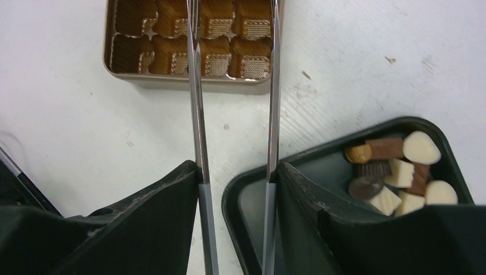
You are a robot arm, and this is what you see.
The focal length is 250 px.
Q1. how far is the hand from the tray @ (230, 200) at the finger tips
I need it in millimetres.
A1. ~144 millimeters

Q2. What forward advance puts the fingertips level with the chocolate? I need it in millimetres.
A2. ~52 millimeters

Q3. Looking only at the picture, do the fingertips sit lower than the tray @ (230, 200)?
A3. no

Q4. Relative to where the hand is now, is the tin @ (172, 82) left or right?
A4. left

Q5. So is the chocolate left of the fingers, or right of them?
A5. right

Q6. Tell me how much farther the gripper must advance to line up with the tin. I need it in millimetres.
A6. ~129 millimeters

